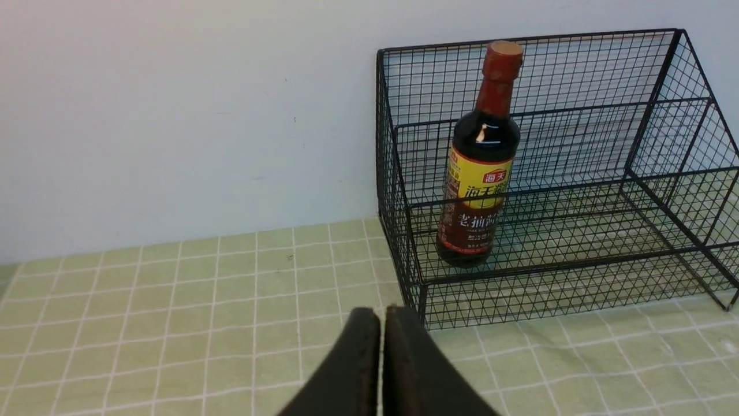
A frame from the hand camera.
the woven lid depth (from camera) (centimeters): can't see any woven lid
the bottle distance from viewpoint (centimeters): 50.6
